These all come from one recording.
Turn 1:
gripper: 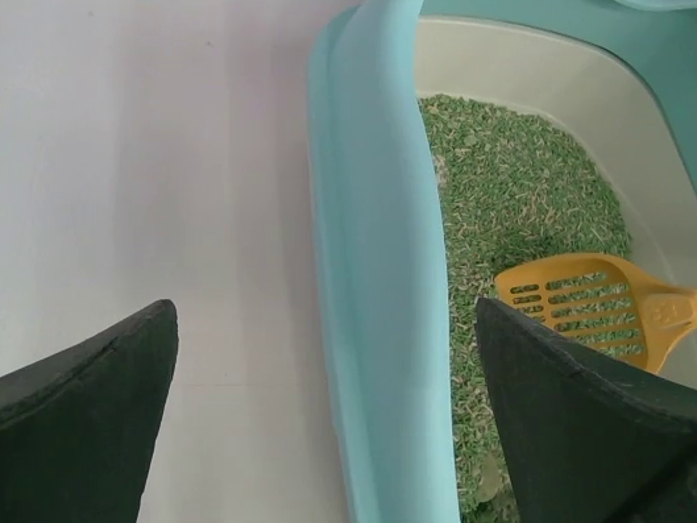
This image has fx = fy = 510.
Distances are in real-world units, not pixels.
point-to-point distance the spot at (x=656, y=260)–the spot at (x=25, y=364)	19.3 in
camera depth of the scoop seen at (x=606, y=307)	14.3 in
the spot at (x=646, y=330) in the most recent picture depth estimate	13.3 in
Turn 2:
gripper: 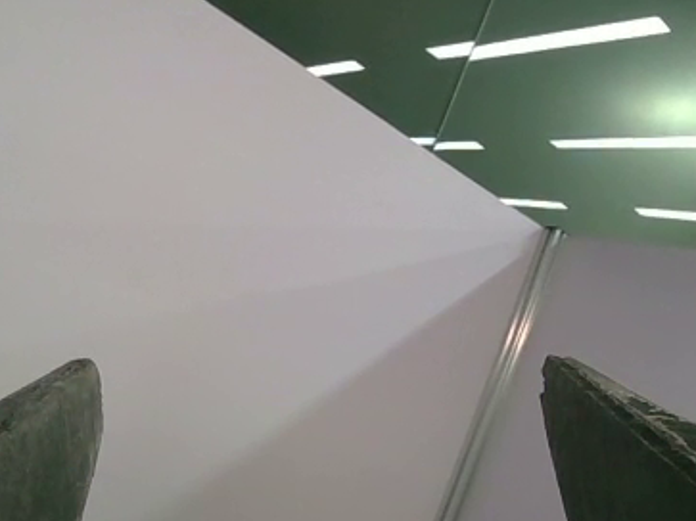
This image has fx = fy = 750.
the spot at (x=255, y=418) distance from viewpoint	40.1 in
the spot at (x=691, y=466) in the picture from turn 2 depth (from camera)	3.6 in
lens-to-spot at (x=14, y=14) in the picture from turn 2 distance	30.7 in
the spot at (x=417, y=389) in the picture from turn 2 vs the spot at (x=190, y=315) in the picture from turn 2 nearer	the spot at (x=190, y=315) in the picture from turn 2
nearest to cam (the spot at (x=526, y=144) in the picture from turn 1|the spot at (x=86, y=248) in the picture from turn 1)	the spot at (x=86, y=248) in the picture from turn 1
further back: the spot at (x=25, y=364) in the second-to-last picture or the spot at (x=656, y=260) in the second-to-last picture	the spot at (x=656, y=260) in the second-to-last picture
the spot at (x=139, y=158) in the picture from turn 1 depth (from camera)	14.5 in
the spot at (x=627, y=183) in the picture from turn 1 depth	18.5 in
